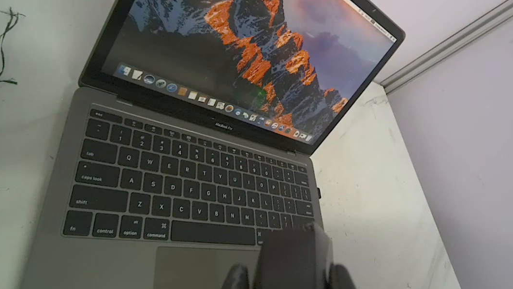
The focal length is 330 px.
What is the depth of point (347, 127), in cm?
61.3
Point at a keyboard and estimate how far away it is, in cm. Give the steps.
Position in the image: (162, 183)
Opposite edges: (184, 241), (206, 139)
Apparent size = sqrt((206 - 184)^2 + (241 - 139)^2) = 104 px
Real size: about 10.0 cm
Distance = focal length * real size / apparent size = 330 * 10.0 / 104 = 31.7 cm
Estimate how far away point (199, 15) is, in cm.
29.6
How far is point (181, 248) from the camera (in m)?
0.286
